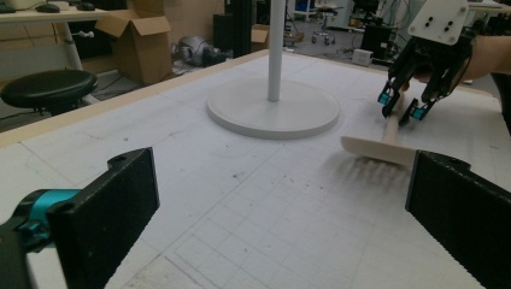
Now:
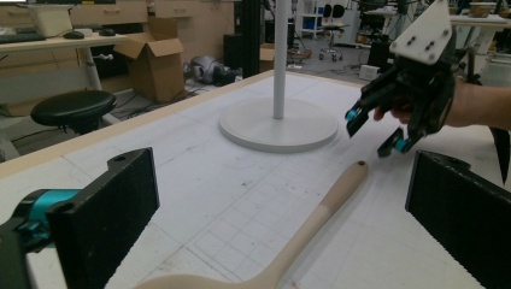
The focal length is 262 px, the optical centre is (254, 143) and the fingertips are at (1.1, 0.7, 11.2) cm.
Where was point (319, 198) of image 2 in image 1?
[323, 192]
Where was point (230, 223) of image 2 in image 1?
[219, 224]
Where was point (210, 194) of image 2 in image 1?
[195, 188]
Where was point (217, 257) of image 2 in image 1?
[202, 268]
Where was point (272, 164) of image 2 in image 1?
[268, 152]
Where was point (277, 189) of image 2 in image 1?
[274, 182]
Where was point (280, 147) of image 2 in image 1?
[276, 133]
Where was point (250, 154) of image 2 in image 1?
[241, 141]
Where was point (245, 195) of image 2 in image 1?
[236, 189]
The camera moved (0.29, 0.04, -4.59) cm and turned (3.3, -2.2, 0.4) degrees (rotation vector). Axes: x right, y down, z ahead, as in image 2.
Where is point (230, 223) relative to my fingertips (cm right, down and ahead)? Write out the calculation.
In image 1: (219, 224)
Lens distortion: small
Without the rotation = (219, 224) rotated by (-3.3, 2.2, -0.4) degrees = (229, 241)
Parallax in y = 241 - 223 = 18 px
Pixels from centre = 241 - 143 = 98 px
Depth = (focal length × move down - pixels from centre × move ahead) / parallax = (262 × 0.04 - 98 × (-4.59)) / 18 = (10.48 - (-449.82)) / 18 = 460.3 / 18 = 25.6 cm
Right of the camera = (x - centre x) × depth / focal length = (230 - 254) × 25.6 / 262 = -2.3 cm
Down from the camera = (y - centre y) × depth / focal length = (223 - 143) × 25.6 / 262 = 7.8 cm
From the fingertips = (right, down, depth) - fingertips = (-2.3, 7.8, 25.6) - (1.1, 0.7, 11.2) = (-3.4, 7.1, 14.4) cm
Between the fingers? no
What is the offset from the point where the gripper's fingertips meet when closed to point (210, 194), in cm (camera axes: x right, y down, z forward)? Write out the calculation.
In image 1: (195, 188)
Lens distortion: small
Without the rotation = (195, 188) rotated by (-3.3, 2.2, -0.4) degrees = (205, 204)
Parallax in y = 204 - 194 = 10 px
Pixels from centre = 204 - 143 = 61 px
Depth = (focal length × move down - pixels from centre × move ahead) / parallax = (262 × 0.04 - 61 × (-4.59)) / 10 = (10.48 - (-279.99)) / 10 = 290.47 / 10 = 29.0 cm
Right of the camera = (x - centre x) × depth / focal length = (210 - 254) × 29.0 / 262 = -4.9 cm
Down from the camera = (y - centre y) × depth / focal length = (194 - 143) × 29.0 / 262 = 5.6 cm
From the fingertips = (right, down, depth) - fingertips = (-4.9, 5.6, 29.0) - (1.1, 0.7, 11.2) = (-6.0, 4.9, 17.8) cm
Between the fingers? no
